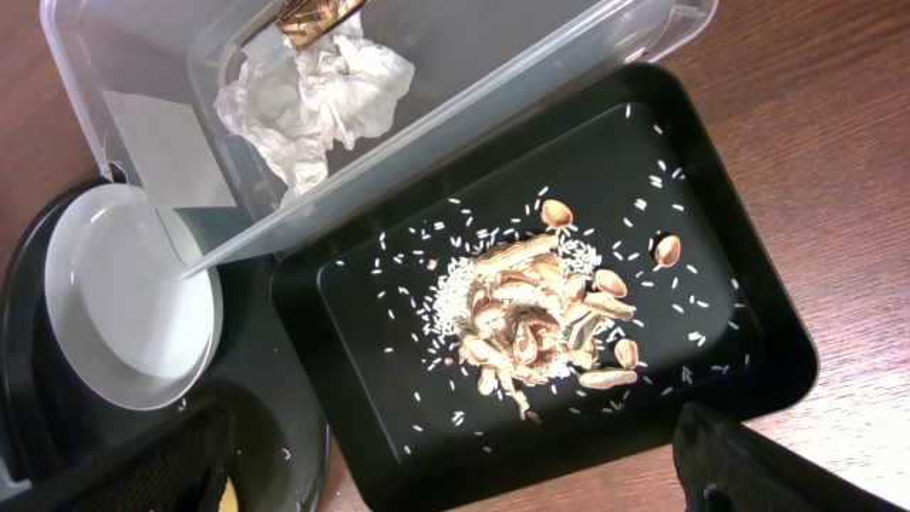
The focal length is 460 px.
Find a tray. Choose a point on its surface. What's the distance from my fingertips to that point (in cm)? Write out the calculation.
Where the fingertips would meet: pixel (449, 424), depth ≈ 9.5 cm
Tray: pixel (620, 134), depth ≈ 27.1 cm
Ahead = object depth - fingertip depth = 27.1 - 9.5 = 17.6 cm
Right of the fingertips ≈ 10.0 cm
Down from the fingertips ≈ -10.6 cm
Straight-line distance = sqrt(ahead^2 + right^2 + down^2) = sqrt(17.6^2 + 10.0^2 + (-10.6)^2) = 22.8 cm
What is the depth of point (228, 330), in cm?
37.0
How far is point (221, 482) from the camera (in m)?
0.091
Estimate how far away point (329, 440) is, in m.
0.348
